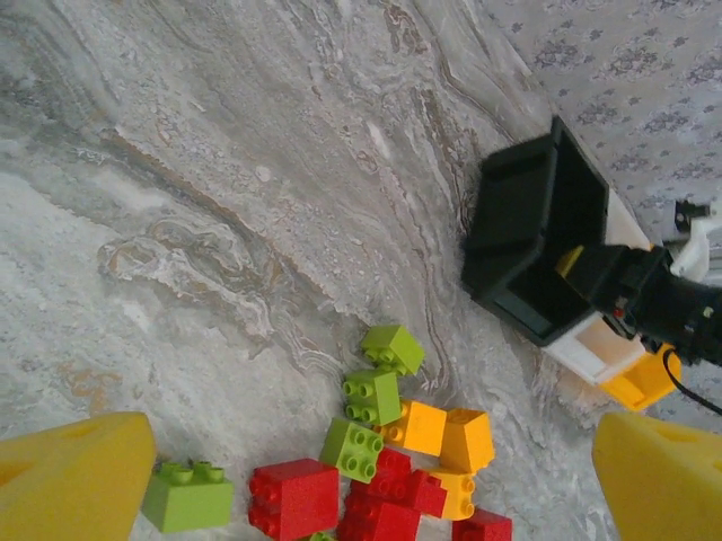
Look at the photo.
Prompt: If the image were flipped left-to-right, on which side of the small red plastic brick at (295, 504) would the orange-yellow brick at (467, 448) be, left or right?
Response: left

Prompt: Reading the picture upward from its lower edge, which comes last, the lime brick at (369, 389) or the small red plastic brick at (295, 504)?
Response: the lime brick

Prompt: To make the orange-yellow brick at (467, 448)'s bounding box enclose the small red plastic brick at (295, 504) as well, do you extend it on the left or right side?
Response: left

